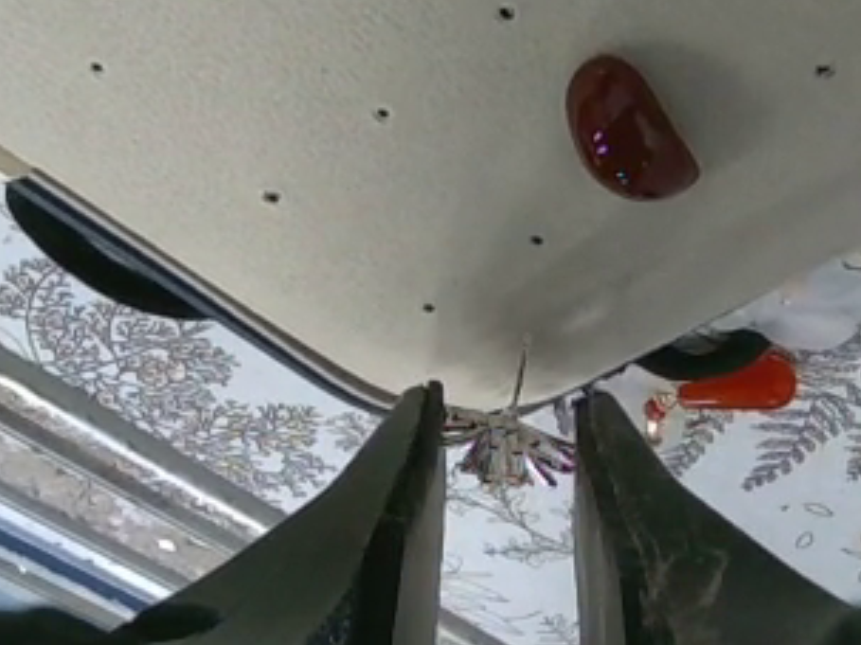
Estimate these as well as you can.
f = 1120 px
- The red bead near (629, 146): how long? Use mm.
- 17 mm.
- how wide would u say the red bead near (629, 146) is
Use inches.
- 0.4 in.
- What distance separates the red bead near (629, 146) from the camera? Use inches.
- 4.6 in.
